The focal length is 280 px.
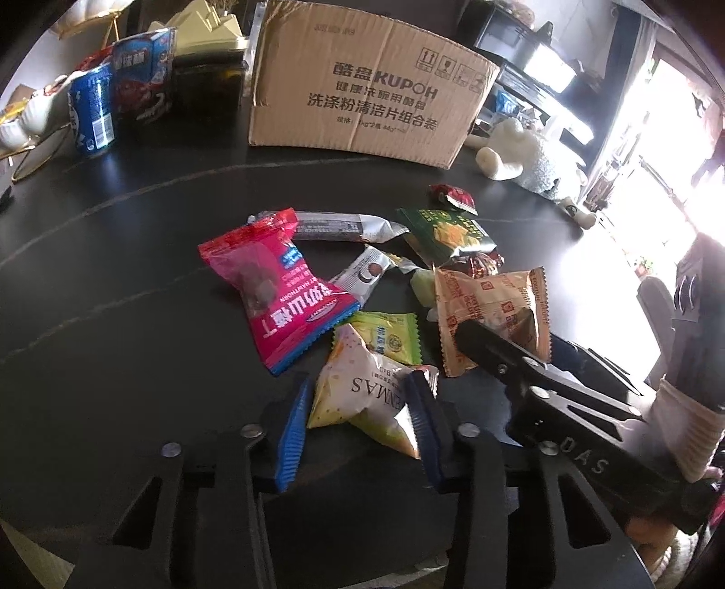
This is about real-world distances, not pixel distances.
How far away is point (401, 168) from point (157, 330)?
0.273m

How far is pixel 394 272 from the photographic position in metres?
0.182

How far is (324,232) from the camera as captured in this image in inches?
6.64

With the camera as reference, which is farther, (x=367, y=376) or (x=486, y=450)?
(x=367, y=376)

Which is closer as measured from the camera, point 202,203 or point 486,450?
point 486,450

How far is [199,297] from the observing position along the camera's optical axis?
0.447ft

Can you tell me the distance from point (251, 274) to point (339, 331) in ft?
0.167

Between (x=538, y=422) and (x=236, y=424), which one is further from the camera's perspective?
(x=236, y=424)

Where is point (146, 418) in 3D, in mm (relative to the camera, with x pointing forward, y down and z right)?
(95, 52, -100)

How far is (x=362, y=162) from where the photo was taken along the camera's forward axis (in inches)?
10.17

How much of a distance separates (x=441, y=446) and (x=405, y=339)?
0.080 m

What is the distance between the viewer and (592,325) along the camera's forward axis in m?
0.237

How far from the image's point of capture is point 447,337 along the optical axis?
15.5 cm

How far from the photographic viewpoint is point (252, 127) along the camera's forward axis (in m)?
0.201

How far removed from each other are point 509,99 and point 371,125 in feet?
1.715

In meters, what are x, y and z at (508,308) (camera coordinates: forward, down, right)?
(0.143, 0.000, 0.085)

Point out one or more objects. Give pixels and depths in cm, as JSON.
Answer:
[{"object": "cream packet", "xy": [363, 398], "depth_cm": 10.8}]

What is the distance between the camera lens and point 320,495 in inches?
4.03
